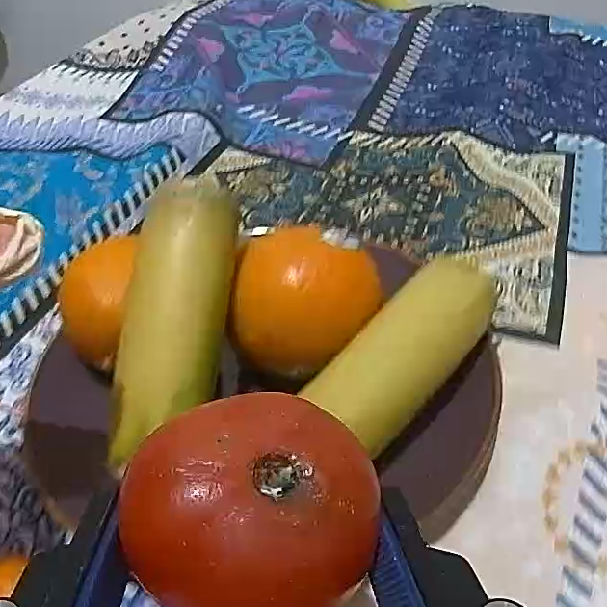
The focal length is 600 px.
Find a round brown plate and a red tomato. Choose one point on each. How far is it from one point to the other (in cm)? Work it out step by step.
Round brown plate: at (440, 457), depth ≈ 19.8 cm
Red tomato: at (248, 517), depth ≈ 9.0 cm
Offset in the image plane ≈ 6.8 cm
Depth offset = 19.8 - 9.0 = 10.8 cm
Total distance = √(offset in the image plane² + depth offset²) = √(6.8² + 10.8²) = 12.8 cm
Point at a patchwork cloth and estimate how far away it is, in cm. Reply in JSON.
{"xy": [537, 147], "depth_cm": 35.4}
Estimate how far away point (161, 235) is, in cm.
20.8
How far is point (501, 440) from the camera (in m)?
0.213
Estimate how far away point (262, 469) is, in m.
0.094
